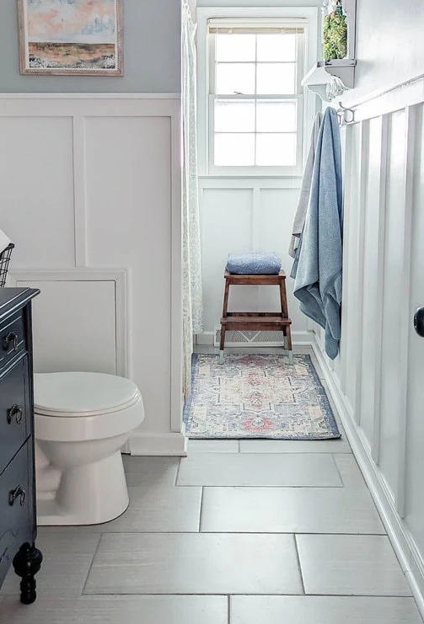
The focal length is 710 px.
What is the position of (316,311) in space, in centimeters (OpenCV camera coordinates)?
(56, -1, 386)

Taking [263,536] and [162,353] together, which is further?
[162,353]

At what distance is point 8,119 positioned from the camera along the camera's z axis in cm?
280

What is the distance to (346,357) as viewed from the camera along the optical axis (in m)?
3.41

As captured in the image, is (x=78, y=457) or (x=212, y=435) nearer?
(x=78, y=457)

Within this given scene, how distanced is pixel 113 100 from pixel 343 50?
1.09 meters

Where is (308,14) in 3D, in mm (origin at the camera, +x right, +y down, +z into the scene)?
(609, -1877, 4417)

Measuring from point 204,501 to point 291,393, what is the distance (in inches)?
51.7

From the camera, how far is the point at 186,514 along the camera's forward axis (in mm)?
2588

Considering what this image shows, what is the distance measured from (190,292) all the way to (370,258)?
1430 millimetres

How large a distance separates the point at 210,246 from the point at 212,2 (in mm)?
1564

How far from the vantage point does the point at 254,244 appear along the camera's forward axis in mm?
4712

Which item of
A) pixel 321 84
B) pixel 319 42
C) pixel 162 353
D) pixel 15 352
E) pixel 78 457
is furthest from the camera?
pixel 319 42

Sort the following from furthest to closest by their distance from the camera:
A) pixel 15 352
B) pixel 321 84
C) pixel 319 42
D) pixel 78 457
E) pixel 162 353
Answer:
pixel 319 42 > pixel 321 84 > pixel 162 353 > pixel 78 457 > pixel 15 352

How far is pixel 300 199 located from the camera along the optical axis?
13.0 ft

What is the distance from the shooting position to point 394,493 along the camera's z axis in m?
2.39

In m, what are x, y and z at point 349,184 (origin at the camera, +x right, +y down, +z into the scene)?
(0.63, -0.59, 3.28)

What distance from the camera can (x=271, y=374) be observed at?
423 cm

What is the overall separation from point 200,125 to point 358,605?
3.27 m

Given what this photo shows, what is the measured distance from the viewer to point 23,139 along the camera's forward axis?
2.83 meters

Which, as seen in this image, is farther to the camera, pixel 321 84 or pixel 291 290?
pixel 291 290

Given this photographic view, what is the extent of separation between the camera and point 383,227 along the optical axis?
8.28ft

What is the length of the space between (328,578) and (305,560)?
0.11 meters
